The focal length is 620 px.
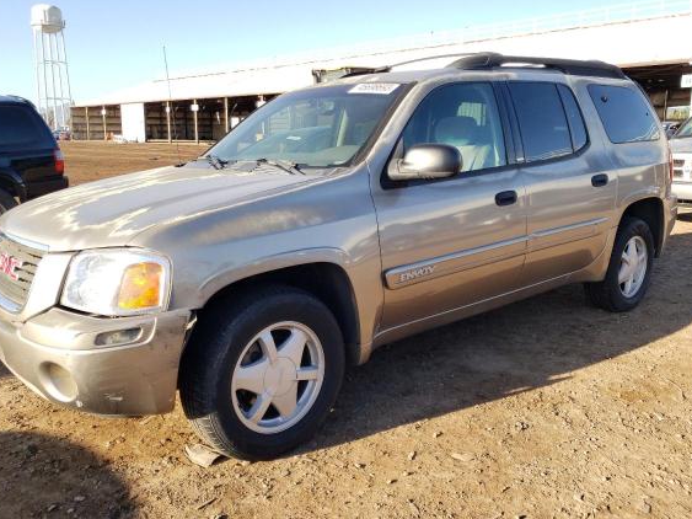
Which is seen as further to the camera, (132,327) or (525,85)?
(525,85)

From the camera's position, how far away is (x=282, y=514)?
2.56 metres

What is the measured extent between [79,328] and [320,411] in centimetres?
123

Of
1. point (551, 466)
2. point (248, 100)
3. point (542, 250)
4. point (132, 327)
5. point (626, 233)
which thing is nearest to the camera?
point (132, 327)

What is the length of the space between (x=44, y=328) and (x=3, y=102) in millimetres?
6835

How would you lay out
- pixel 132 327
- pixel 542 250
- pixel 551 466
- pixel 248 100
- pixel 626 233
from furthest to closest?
1. pixel 248 100
2. pixel 626 233
3. pixel 542 250
4. pixel 551 466
5. pixel 132 327

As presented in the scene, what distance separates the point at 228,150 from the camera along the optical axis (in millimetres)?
4153

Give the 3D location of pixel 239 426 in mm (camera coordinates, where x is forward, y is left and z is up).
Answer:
(2793, 486, -756)

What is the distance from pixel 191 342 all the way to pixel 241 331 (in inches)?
9.0

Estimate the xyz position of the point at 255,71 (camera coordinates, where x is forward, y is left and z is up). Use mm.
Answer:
(58380, 8592, 17692)

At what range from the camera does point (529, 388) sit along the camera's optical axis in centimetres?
373

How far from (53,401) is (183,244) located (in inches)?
35.5

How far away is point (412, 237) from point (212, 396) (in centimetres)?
132

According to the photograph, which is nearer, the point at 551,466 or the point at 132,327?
the point at 132,327

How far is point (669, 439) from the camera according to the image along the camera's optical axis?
316 centimetres

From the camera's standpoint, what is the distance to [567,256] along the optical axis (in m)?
4.36

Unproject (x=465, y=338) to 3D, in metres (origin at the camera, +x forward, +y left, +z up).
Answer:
(4.53, -0.87, -0.58)

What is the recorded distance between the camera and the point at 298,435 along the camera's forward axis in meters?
3.00

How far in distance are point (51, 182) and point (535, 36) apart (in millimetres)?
38969

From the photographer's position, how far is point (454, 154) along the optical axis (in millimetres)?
3182

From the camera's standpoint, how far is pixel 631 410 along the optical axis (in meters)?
3.47

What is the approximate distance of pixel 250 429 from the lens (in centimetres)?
284

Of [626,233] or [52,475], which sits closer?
[52,475]
